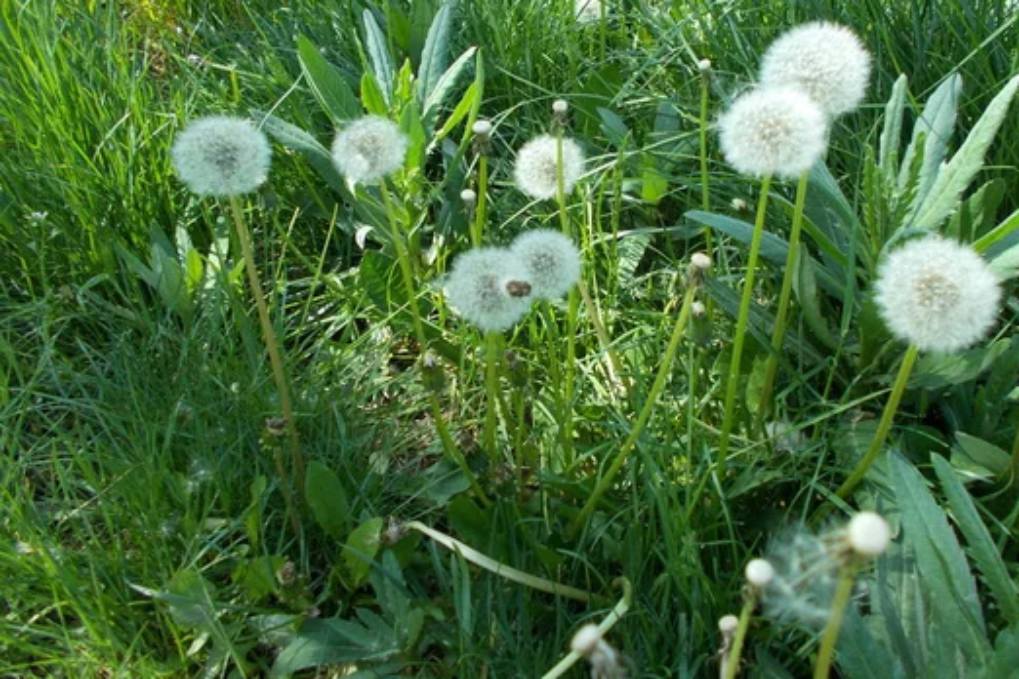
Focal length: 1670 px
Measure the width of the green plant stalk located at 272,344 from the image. 5 mm
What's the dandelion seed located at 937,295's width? 46 mm
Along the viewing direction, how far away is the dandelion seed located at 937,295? 611 mm
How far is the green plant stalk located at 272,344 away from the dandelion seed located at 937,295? 279 mm
